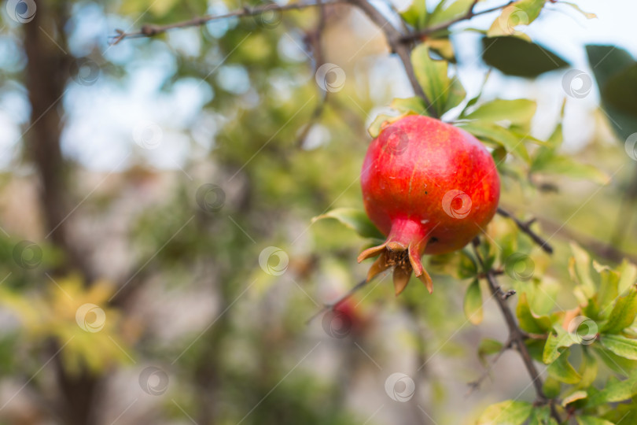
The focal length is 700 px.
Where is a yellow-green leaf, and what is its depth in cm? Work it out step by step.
Position in the image: (436, 81)
Endpoints: (415, 48), (453, 107)
Size in the image = √((453 − 415)² + (107 − 48)²) = 70 px
True size ≈ 3.8 cm
Distance = focal length × true size ÷ size in the image = 700 × 3.8 ÷ 70 = 38.0 cm
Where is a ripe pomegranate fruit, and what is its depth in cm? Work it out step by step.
Position in the image: (425, 194)
Endpoints: (395, 293), (447, 124)
Size in the image = √((447 − 395)² + (293 − 124)²) = 177 px
True size ≈ 8.5 cm
Distance = focal length × true size ÷ size in the image = 700 × 8.5 ÷ 177 = 33.6 cm
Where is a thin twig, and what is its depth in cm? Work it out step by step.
Position in the image: (339, 300)
Endpoints: (305, 323), (370, 280)
Size in the image = √((370 − 305)² + (323 − 280)²) = 78 px
True size ≈ 4.2 cm
Distance = focal length × true size ÷ size in the image = 700 × 4.2 ÷ 78 = 37.7 cm
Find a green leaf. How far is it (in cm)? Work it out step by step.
Position in the image: (519, 57)
Endpoints: (482, 49), (568, 65)
Size in the image = √((568 − 482)² + (65 − 49)²) = 87 px
True size ≈ 5.7 cm
Distance = focal length × true size ÷ size in the image = 700 × 5.7 ÷ 87 = 45.9 cm
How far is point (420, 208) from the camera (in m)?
0.34
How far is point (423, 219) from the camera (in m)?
0.34
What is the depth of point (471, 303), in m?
0.38
